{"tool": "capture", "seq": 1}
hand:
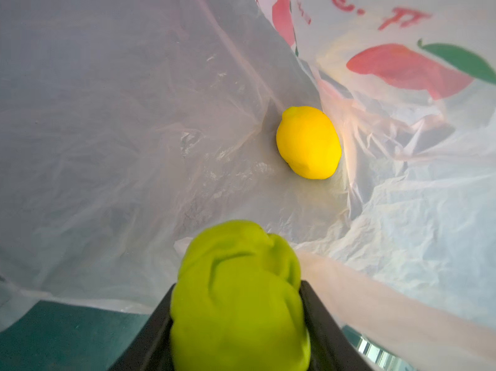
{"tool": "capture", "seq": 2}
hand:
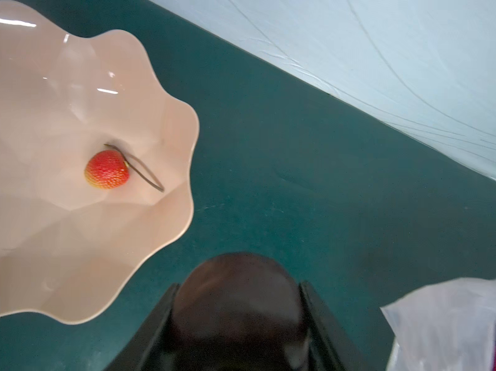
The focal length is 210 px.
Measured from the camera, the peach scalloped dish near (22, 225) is 18 centimetres away.
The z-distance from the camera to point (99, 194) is 22 centimetres.
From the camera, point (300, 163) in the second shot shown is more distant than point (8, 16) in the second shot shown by 15 centimetres.
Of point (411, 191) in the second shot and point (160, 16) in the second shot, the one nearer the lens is point (160, 16) in the second shot.
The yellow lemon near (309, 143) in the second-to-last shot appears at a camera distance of 23 centimetres.
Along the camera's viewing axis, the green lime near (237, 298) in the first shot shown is 7 centimetres out.
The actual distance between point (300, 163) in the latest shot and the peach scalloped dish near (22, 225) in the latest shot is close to 33 centimetres.
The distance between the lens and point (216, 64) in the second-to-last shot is 23 centimetres.
